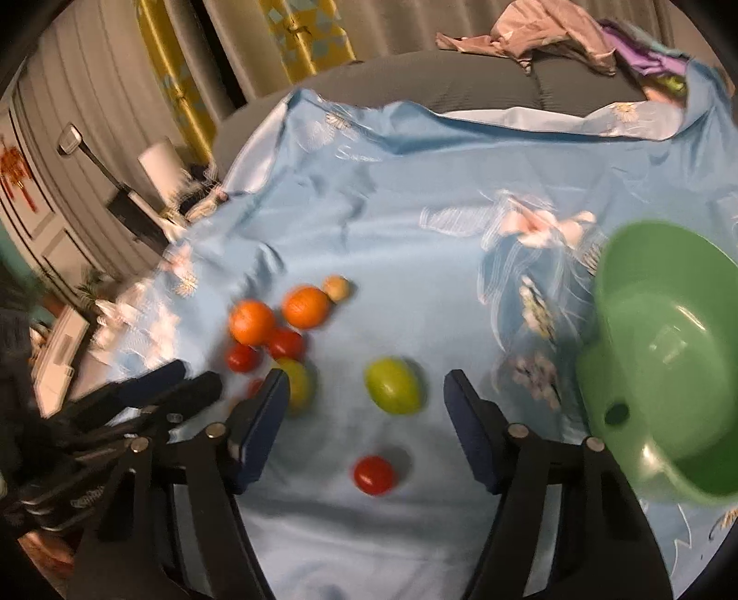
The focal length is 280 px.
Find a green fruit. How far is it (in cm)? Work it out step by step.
Position in the image: (394, 385)
Edge pixels: (372, 399), (418, 375)
Apparent size = √((418 − 372)² + (399 − 375)²) = 52 px
Physical size ≈ 3.4 cm
Depth = focal length × physical size ÷ apparent size = 280 × 3.4 ÷ 52 = 18.3 cm
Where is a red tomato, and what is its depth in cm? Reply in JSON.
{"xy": [375, 474], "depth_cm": 14.2}
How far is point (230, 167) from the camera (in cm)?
58.4
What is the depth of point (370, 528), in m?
0.129
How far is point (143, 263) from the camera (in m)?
1.480
